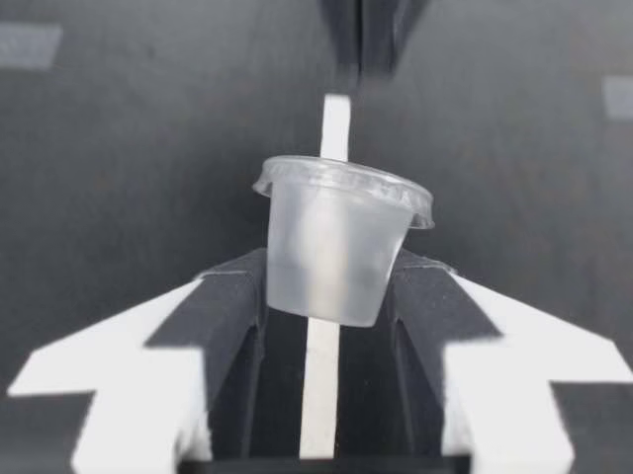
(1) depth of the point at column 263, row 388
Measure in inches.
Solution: 6.8
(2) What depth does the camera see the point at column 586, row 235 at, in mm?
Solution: 201
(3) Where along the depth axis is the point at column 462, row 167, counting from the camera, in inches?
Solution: 8.2
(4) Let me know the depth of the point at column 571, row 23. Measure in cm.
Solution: 24.2
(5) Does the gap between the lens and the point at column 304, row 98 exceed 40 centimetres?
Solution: no
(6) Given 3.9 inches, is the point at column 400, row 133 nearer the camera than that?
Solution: no
